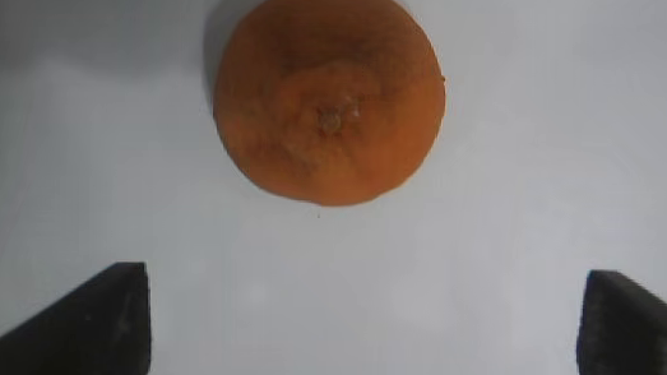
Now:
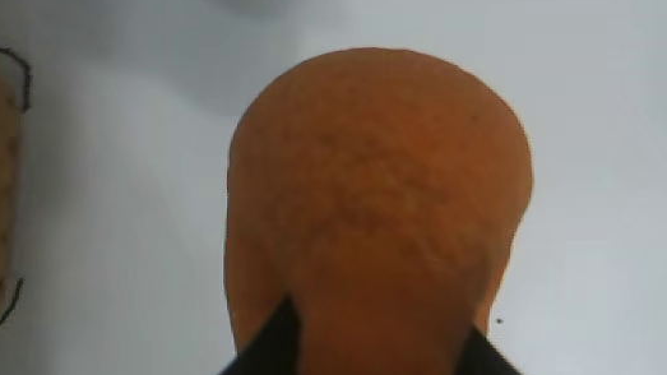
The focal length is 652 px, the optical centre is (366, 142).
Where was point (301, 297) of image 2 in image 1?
on the gripper
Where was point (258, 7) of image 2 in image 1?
out of view
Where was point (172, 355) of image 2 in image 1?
[41, 149]
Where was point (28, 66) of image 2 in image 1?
out of view
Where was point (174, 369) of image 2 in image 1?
[44, 165]
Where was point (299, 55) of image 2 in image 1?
out of view
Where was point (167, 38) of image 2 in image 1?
out of view
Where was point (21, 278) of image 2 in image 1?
out of view
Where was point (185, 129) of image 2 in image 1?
out of view
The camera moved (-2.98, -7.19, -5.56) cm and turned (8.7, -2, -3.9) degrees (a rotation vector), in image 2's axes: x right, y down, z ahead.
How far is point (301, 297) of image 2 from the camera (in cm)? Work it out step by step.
Match in image 1: it moves with the camera, so can't triangulate
Depth by eye ≈ 10.2 cm
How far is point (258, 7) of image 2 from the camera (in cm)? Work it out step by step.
Match in image 1: out of view, so can't triangulate
Depth by eye ≈ 33.9 cm
